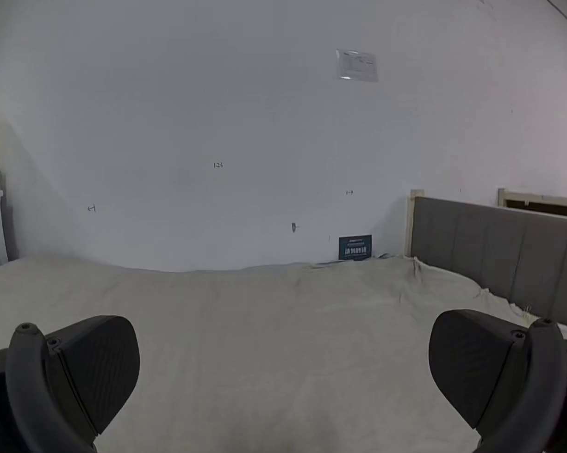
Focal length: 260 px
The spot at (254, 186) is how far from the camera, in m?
1.145
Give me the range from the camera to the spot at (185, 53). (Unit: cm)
97.0
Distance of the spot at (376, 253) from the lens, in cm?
130.0
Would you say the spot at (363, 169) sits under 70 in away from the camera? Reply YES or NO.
YES
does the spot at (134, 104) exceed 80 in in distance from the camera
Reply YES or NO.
NO
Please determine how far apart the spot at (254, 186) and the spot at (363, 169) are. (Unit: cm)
52.8
